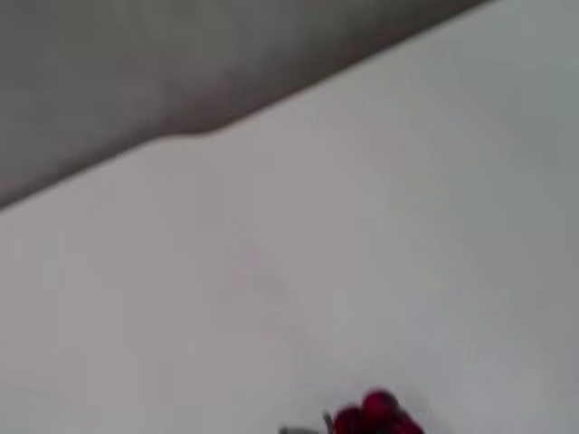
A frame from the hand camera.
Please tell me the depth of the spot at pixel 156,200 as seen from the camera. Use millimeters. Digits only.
415

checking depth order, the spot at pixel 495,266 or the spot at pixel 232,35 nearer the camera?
spot at pixel 495,266

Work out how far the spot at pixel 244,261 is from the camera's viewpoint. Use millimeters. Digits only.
375

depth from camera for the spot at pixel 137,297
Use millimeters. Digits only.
372

